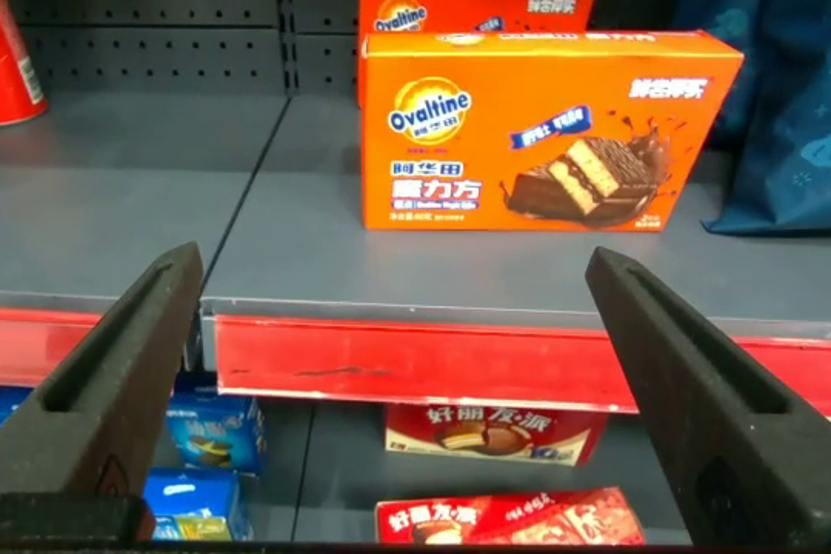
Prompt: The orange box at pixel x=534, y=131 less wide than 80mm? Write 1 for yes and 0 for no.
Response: 0

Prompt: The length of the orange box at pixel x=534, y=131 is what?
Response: 186mm.

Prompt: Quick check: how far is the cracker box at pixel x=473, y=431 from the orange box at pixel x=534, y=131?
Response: 482mm.

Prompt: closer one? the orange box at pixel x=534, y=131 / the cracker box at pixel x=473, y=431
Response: The orange box.

